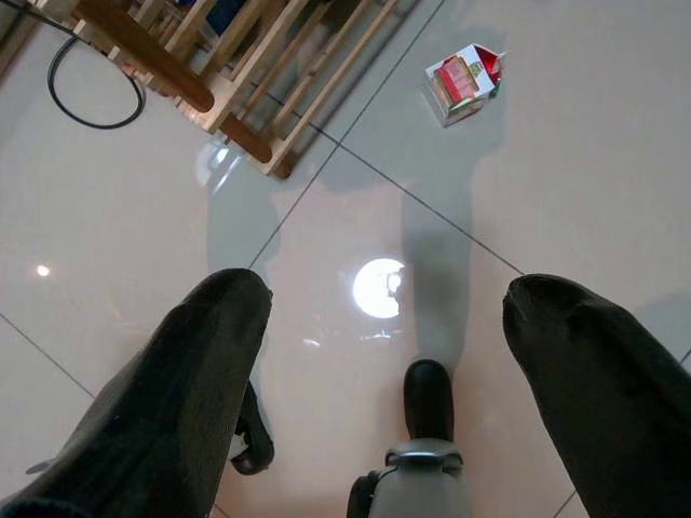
Which has the lower depth value, point (274, 17) or point (301, 130)?
point (274, 17)
Point (374, 256) — depth, in inches? Digits only.
26.5
Depth reading at point (313, 353), in inches? Digits only.
26.6
what is distance of point (36, 141) to the camera
Use inches. Digits only.
30.1
Give me the depth of point (343, 344). Use inches. Digits only.
26.4
From the camera's point of view, is point (346, 227) more than 10 inches away?
yes
